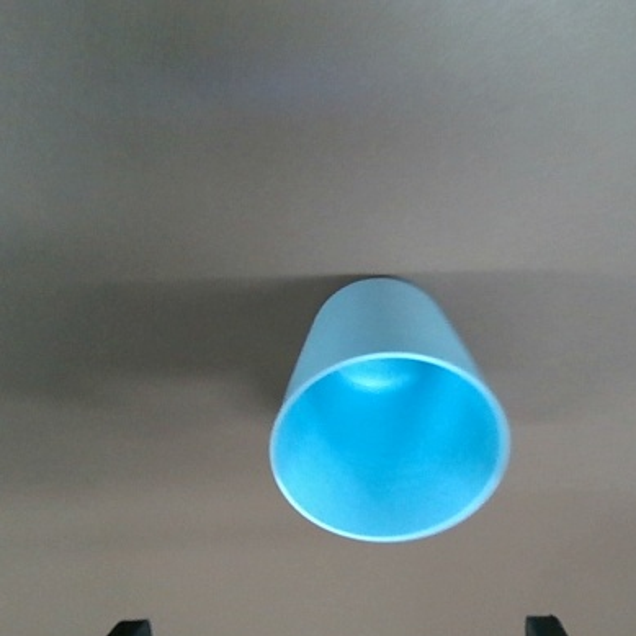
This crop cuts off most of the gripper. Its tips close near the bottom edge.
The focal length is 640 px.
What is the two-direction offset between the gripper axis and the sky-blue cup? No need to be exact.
right: 2 centimetres, then up: 3 centimetres
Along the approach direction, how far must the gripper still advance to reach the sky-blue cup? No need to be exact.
10 centimetres
